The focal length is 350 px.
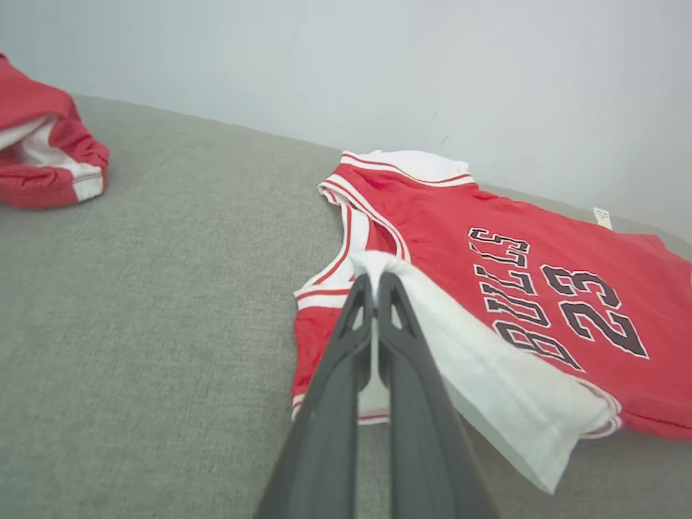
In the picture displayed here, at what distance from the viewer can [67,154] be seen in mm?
253

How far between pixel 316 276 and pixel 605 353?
0.236m

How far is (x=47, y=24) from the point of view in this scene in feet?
1.600

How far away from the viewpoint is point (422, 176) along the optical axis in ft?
1.296

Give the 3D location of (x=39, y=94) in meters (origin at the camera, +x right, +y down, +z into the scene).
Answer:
(-0.207, -0.111, 0.244)

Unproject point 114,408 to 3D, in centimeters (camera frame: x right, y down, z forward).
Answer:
(-10.9, 7.0, 16.6)

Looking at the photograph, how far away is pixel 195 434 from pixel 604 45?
0.735 m

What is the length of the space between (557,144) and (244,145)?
56.2 centimetres

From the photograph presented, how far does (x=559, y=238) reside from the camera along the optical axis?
38.1 centimetres

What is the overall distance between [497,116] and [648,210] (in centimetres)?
44.9

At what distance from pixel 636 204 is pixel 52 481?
964 mm

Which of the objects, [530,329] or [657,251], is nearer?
[530,329]

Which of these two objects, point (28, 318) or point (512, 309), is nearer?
point (28, 318)

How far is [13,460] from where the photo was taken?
14.3cm

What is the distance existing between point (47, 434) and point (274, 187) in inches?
9.05

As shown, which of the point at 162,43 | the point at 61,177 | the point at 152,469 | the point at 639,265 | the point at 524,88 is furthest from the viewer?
the point at 524,88

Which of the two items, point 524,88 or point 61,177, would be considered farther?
point 524,88

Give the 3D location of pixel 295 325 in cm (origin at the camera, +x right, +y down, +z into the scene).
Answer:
(-3.0, 4.0, 21.2)

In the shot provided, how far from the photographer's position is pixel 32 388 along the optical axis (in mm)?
163

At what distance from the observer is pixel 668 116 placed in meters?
0.594

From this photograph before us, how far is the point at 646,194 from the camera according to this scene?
27.34 inches

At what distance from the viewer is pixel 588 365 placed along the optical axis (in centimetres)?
24.6

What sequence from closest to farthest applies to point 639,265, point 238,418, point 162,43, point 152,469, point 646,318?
point 152,469, point 238,418, point 646,318, point 639,265, point 162,43
